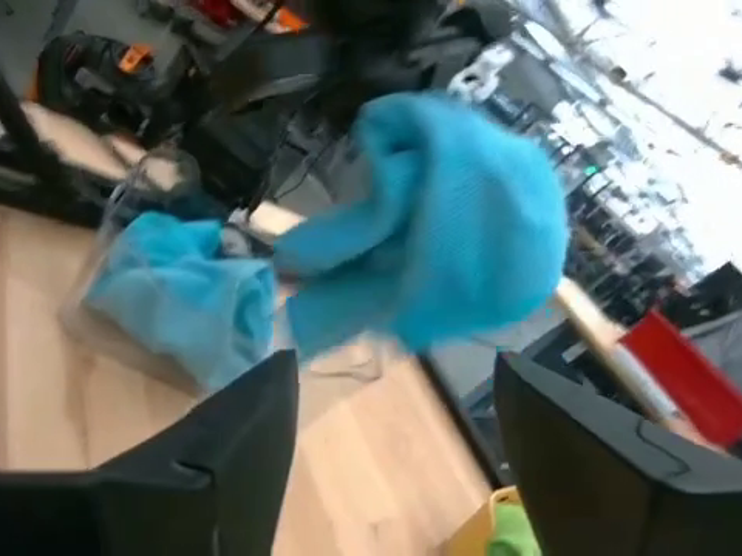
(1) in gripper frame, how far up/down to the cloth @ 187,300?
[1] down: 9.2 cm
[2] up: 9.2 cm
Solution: [1]
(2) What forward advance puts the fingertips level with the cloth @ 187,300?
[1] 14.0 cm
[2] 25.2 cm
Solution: [2]
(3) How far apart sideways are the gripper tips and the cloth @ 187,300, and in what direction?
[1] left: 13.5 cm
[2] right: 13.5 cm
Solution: [1]
